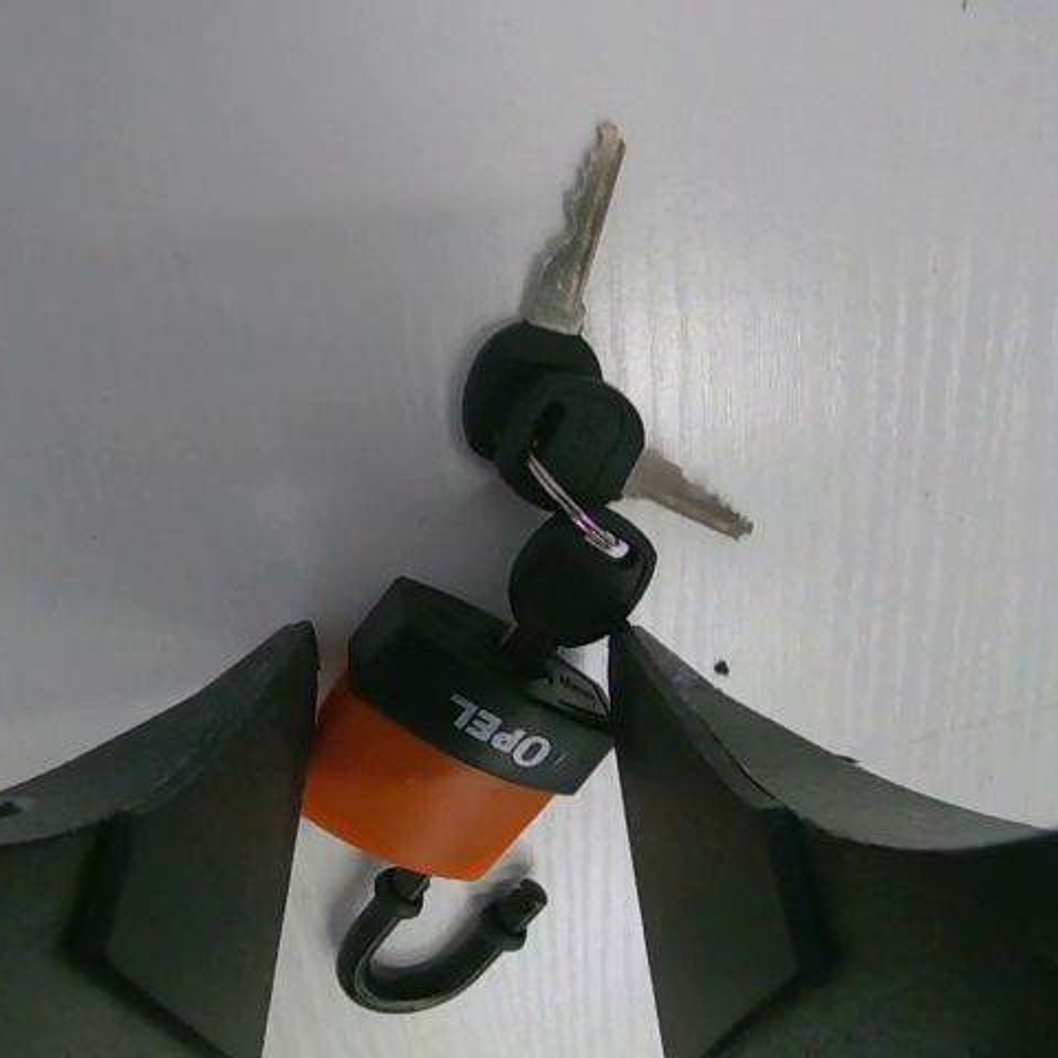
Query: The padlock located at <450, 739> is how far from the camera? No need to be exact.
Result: roughly 127 mm
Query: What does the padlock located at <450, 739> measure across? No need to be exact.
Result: roughly 37 mm
